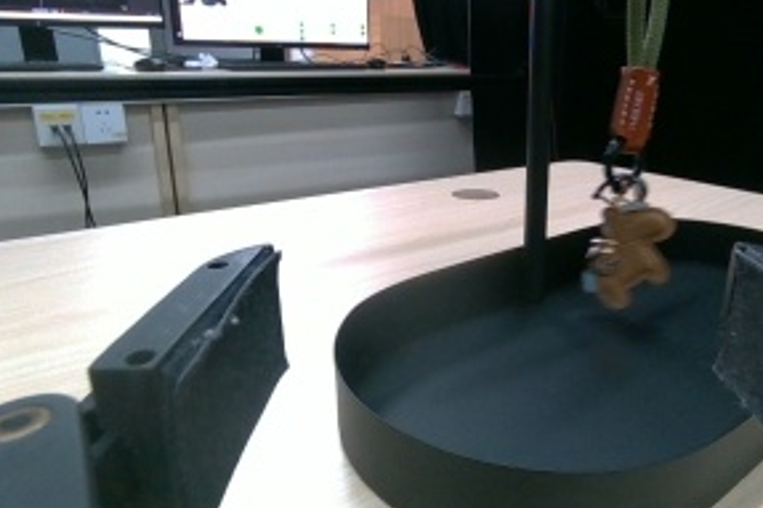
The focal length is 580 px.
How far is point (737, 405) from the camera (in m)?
0.232
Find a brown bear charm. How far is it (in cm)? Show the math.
Position in the image: (626, 259)
Edges: (624, 306), (635, 203)
Span in pixels = sqrt((635 - 624)**2 + (306 - 203)**2) = 104 px
Physical span ~ 5.6 cm
Depth = focal length * physical span / span in pixels = 580 * 5.6 / 104 = 31.2 cm
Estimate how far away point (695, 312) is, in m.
0.317
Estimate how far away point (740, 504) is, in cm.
18.5
